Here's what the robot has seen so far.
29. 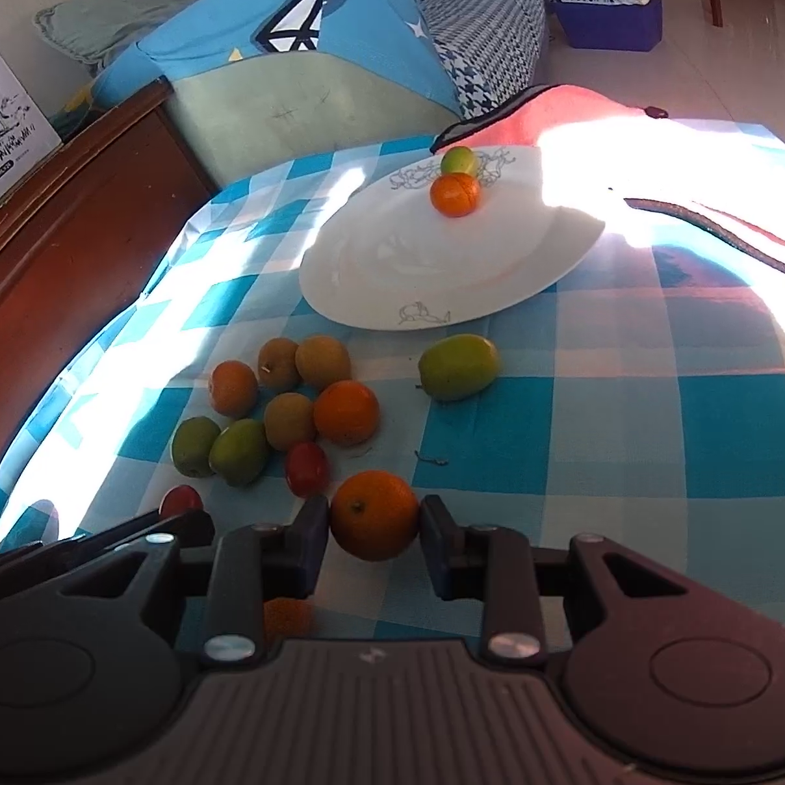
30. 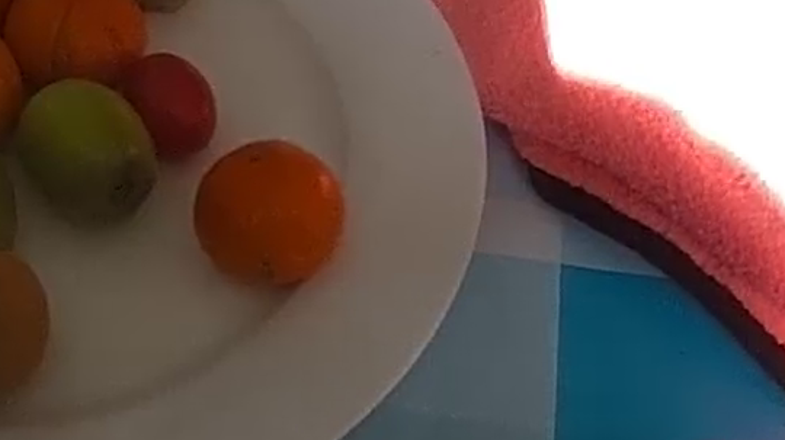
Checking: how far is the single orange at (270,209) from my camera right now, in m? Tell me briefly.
0.215 m.
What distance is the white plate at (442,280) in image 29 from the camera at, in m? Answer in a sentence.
It's roughly 0.270 m from the lens.
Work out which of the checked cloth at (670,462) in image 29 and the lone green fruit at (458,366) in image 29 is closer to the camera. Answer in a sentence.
That's the checked cloth.
